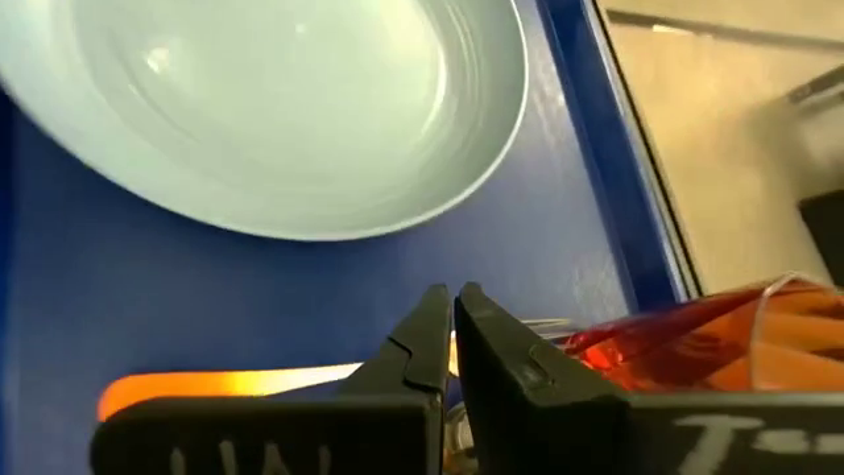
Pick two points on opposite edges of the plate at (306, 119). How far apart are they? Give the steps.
Actual size: about 20.4 cm
Edge pixels: (36, 120), (520, 120)
Size in the image = 520 - 36 = 484 px
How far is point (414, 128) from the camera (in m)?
0.253
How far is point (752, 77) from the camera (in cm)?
208.6
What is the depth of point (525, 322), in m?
0.255
